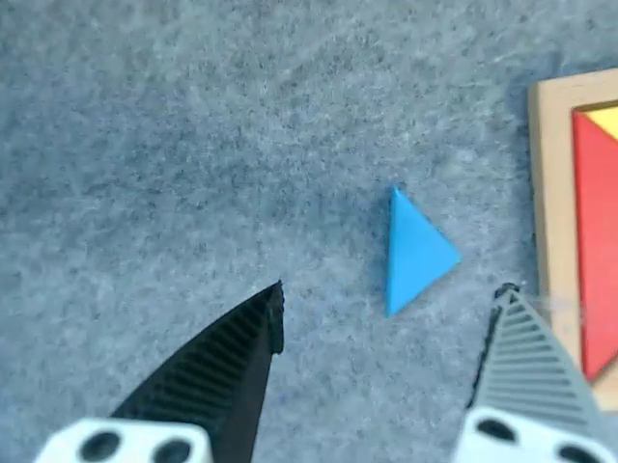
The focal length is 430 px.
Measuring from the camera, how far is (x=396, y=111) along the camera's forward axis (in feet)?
0.485

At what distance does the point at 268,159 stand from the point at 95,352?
10.6 cm

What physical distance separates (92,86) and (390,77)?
10.3 centimetres

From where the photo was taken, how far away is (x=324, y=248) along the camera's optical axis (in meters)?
0.161

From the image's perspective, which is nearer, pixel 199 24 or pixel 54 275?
pixel 199 24

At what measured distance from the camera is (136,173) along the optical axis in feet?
0.521

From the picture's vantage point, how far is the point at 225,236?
16.2cm

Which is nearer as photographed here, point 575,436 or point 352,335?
point 575,436

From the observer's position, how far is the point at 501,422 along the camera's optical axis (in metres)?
0.075

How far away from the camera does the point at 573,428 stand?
0.243 feet

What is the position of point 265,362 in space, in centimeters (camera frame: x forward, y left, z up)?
(11.1, 1.1, -3.3)

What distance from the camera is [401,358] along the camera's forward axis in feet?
0.550

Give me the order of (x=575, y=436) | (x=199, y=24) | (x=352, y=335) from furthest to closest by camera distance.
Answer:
(x=352, y=335)
(x=199, y=24)
(x=575, y=436)

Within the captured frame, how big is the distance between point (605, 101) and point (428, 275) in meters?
0.077

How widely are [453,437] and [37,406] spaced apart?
0.565 ft

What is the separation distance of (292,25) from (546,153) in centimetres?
9.2

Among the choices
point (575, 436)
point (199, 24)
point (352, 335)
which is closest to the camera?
point (575, 436)

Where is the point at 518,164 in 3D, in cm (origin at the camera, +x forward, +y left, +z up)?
(14.9, -7.1, 2.3)

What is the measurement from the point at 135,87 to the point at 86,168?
0.115 ft

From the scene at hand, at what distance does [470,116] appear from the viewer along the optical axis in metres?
0.147

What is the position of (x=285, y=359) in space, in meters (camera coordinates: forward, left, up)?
(0.171, 0.009, -0.050)

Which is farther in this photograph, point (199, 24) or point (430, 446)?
point (430, 446)

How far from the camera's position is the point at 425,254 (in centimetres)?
15.0
